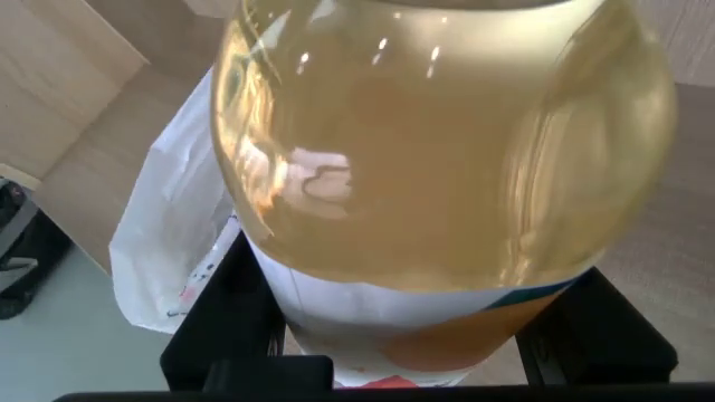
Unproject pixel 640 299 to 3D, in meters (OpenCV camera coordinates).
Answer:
(0.222, 0.079, 0.282)

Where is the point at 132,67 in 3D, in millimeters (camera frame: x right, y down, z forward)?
(-436, -256, 705)

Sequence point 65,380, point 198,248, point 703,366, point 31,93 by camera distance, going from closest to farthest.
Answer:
point 703,366
point 198,248
point 31,93
point 65,380

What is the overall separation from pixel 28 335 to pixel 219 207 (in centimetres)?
161.1

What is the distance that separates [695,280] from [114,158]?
29.50 inches

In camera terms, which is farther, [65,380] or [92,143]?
[65,380]

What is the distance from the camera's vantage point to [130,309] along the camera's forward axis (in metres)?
0.338

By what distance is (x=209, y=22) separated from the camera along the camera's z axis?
73.0cm

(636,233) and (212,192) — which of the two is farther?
(212,192)

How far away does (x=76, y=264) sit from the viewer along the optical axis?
5.200 ft

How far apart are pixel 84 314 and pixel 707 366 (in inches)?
70.88

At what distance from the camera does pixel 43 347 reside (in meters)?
1.397

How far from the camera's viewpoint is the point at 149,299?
35.4 centimetres

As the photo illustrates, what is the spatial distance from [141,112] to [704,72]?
762mm

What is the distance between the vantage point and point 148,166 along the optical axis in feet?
1.375

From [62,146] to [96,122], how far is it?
0.074 metres

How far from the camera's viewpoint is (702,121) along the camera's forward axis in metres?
0.334

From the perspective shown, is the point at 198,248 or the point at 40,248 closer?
the point at 198,248

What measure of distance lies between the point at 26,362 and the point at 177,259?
153.2cm

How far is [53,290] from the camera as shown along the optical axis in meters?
1.542

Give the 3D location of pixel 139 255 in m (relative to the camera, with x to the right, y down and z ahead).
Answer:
(-0.236, 0.062, 0.393)

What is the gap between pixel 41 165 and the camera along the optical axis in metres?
0.652

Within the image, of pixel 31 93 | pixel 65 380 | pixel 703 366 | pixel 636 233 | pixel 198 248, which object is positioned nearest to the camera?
pixel 703 366
